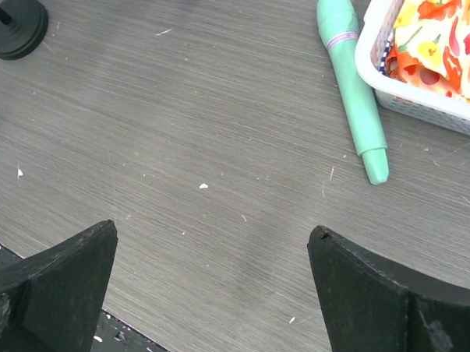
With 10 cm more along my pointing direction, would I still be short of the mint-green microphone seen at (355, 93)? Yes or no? yes
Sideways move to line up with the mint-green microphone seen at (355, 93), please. right by 15.7 cm
